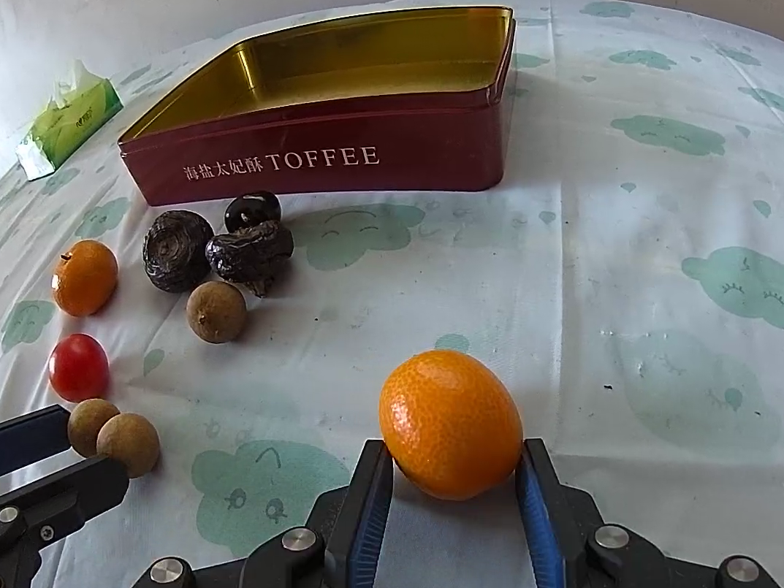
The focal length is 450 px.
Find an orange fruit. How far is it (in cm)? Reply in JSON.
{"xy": [448, 421], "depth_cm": 10.3}
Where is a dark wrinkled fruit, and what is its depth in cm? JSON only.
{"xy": [177, 237], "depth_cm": 17.4}
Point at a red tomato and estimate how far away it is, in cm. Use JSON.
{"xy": [80, 368], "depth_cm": 14.0}
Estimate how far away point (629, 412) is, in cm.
13.3
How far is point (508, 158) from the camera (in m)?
0.22
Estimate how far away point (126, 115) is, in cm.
38.3
